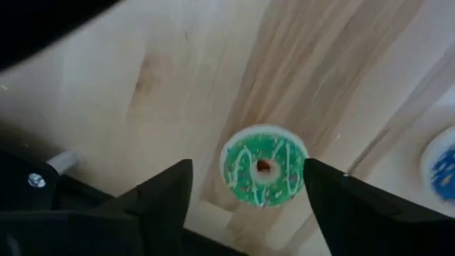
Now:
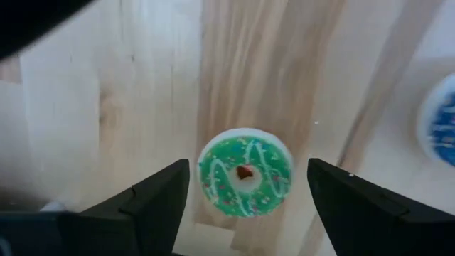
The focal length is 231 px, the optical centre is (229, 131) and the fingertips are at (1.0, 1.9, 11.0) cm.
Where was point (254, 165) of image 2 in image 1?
[278, 162]
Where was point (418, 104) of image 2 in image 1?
[426, 144]
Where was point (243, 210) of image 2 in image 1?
[255, 199]
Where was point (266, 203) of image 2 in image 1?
[278, 197]
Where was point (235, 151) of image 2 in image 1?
[266, 146]
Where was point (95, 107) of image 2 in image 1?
[135, 73]
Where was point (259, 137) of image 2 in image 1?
[289, 138]
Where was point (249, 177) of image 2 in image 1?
[267, 171]
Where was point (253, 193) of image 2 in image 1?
[268, 185]
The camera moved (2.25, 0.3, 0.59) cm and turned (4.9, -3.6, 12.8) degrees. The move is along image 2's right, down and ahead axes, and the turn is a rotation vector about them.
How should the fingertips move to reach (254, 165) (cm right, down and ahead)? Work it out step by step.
In image 1: (278, 162)
Lens distortion: small
With the camera's turn undone = (278, 162) rotated by (-4.9, 3.6, -12.8) degrees = (302, 169)
Shift in x = 302 - 254 = 48 px
Pixels from centre = 302 - 229 = 73 px
Depth = (focal length · move right - pixels from centre · move ahead) / shift = (231 · 2.25 - 73 · 0.59) / 48 = (519.75 - 43.07) / 48 = 476.68 / 48 = 9.9 cm
Right of the camera = (x - centre x) · depth / focal length = (254 - 229) · 9.9 / 231 = 1.1 cm
Down from the camera = (y - centre y) · depth / focal length = (165 - 131) · 9.9 / 231 = 1.5 cm
Offset = (right, down, depth) - fingertips = (1.1, 1.5, 9.9) - (1.0, 1.9, 11.0) = (0.1, -0.4, -1.1) cm
Would closing now pinch that exact spot? yes
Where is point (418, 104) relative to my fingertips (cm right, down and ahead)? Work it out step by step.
In image 1: (426, 144)
Lens distortion: small
With the camera's turn undone = (426, 144) rotated by (-4.9, 3.6, -12.8) degrees = (453, 117)
Shift in x = 453 - 418 = 35 px
Pixels from centre = 453 - 229 = 224 px
Depth = (focal length · move right - pixels from centre · move ahead) / shift = (231 · 2.25 - 224 · 0.59) / 35 = (519.75 - 132.16) / 35 = 387.59 / 35 = 11.1 cm
Right of the camera = (x - centre x) · depth / focal length = (418 - 229) · 11.1 / 231 = 9.1 cm
Down from the camera = (y - centre y) · depth / focal length = (104 - 131) · 11.1 / 231 = -1.3 cm
Offset = (right, down, depth) - fingertips = (9.1, -1.3, 11.1) - (1.0, 1.9, 11.0) = (8.1, -3.2, 0.1) cm
Would closing now pinch that exact spot? no
